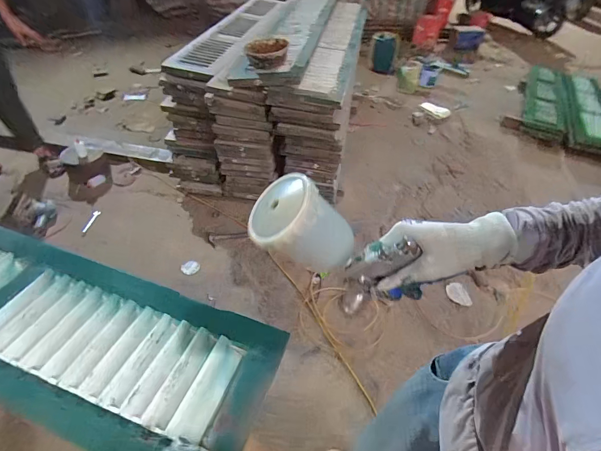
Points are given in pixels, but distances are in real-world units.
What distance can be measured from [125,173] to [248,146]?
105.2 cm

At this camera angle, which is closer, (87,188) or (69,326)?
(69,326)

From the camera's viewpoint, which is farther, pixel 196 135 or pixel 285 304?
pixel 196 135

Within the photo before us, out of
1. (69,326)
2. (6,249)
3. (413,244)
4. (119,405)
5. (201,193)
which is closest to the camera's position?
(413,244)

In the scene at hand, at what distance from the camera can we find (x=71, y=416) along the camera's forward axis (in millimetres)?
522

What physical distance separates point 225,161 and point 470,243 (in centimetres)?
163.9

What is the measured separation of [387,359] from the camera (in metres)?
1.339

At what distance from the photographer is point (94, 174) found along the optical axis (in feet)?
7.085

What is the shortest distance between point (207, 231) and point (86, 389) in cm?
138.4

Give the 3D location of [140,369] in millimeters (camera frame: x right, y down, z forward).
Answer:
(-273, 246, 568)

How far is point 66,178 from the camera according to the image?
211.8 cm

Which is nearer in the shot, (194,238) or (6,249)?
(6,249)

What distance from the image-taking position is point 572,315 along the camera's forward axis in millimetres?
232

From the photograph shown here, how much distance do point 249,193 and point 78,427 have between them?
5.202 feet

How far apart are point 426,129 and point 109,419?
277.0cm

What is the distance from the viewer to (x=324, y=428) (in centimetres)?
117.2

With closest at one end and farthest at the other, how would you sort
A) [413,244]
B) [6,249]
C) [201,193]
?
1. [413,244]
2. [6,249]
3. [201,193]

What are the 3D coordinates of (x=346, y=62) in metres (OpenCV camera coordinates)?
(0.234, -0.829, 1.700)

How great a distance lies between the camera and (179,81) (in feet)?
5.600

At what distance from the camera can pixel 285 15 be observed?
222.7 cm

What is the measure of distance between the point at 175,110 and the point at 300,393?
153.9cm

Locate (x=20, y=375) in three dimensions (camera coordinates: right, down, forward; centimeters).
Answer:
(-46.9, 25.1, 55.8)

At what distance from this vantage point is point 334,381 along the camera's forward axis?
1.307 metres
